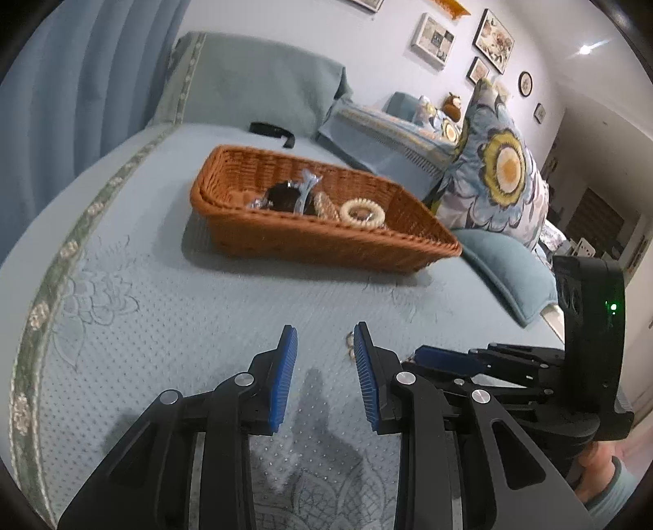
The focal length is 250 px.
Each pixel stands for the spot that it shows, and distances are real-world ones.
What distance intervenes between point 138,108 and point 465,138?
107.9 centimetres

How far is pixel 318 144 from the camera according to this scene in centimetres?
102.5

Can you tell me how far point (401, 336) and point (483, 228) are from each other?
436 mm

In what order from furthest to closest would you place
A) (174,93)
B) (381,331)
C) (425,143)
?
(174,93)
(425,143)
(381,331)

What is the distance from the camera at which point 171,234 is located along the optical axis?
21.7cm

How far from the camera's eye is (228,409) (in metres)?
0.060

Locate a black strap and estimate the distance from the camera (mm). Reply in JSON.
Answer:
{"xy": [272, 131], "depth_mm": 869}

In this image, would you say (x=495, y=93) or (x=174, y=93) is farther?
(x=174, y=93)

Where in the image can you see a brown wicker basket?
(327, 241)

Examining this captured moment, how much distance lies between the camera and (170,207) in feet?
0.829

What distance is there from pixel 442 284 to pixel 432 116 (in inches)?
48.77

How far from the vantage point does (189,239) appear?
0.726 ft

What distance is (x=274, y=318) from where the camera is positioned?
0.606ft

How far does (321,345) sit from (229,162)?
255 millimetres

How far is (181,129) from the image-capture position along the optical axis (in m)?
0.649

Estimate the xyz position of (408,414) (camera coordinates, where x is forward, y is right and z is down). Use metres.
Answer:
(0.062, 0.024, 0.042)

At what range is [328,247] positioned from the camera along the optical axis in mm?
225

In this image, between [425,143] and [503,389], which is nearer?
[503,389]

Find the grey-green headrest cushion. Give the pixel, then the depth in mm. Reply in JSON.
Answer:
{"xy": [253, 82], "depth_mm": 809}

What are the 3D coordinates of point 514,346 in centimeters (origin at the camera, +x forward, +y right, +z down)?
(16.6, 16.4, 6.7)
